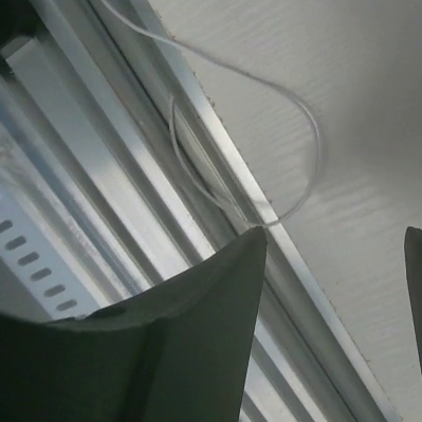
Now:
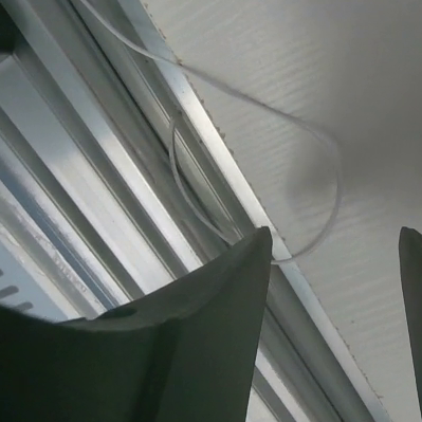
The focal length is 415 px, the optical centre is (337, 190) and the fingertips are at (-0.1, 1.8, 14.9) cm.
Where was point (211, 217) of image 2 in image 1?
[207, 186]
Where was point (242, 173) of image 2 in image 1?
[232, 141]
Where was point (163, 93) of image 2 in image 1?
[163, 72]
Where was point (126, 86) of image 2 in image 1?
[130, 64]
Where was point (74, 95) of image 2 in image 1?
[84, 72]
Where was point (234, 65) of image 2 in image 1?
[221, 38]
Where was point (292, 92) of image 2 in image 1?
[273, 60]
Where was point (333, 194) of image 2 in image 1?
[314, 158]
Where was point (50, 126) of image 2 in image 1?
[64, 101]
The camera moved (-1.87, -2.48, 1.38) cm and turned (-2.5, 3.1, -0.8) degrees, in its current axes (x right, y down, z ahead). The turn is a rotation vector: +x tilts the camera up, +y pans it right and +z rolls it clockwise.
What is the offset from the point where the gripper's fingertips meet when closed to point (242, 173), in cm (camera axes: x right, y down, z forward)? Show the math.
Same point in image 1: (232, 141)
Lens distortion: small
Without the rotation = (232, 141) rotated by (2.5, -3.1, 0.8) degrees = (208, 120)
Disparity in y = 120 − 173 = -53 px
Pixels from centre = 120 − 190 = -70 px
Depth = (focal length × move down − pixels from centre × move ahead) / disparity = (415 × (-2.48) − (-70) × 1.38) / (-53) = (-1029.2 − (-96.6)) / (-53) = -932.6 / (-53) = 17.6 cm
Right of the camera = (x − centre x) × depth / focal length = (242 − 337) × 17.6 / 415 = -4.0 cm
Down from the camera = (y − centre y) × depth / focal length = (173 − 190) × 17.6 / 415 = -0.7 cm
From the fingertips = (right, down, depth) − fingertips = (-4.0, -0.7, 17.6) − (-0.1, 1.8, 14.9) = (-3.9, -2.5, 2.7) cm
Would closing now pinch that exact spot? no
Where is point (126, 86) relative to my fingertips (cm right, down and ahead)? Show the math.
Same point in image 1: (130, 64)
Lens distortion: small
Without the rotation = (130, 64) rotated by (2.5, -3.1, 0.8) degrees = (100, 37)
Disparity in y = 37 − 86 = -49 px
Pixels from centre = 37 − 190 = -153 px
Depth = (focal length × move down − pixels from centre × move ahead) / disparity = (415 × (-2.48) − (-153) × 1.38) / (-49) = (-1029.2 − (-211.14)) / (-49) = -818.06 / (-49) = 16.7 cm
Right of the camera = (x − centre x) × depth / focal length = (126 − 337) × 16.7 / 415 = -8.5 cm
Down from the camera = (y − centre y) × depth / focal length = (86 − 190) × 16.7 / 415 = -4.2 cm
From the fingertips = (right, down, depth) − fingertips = (-8.5, -4.2, 16.7) − (-0.1, 1.8, 14.9) = (-8.4, -6.0, 1.8) cm
Would closing now pinch that exact spot? no
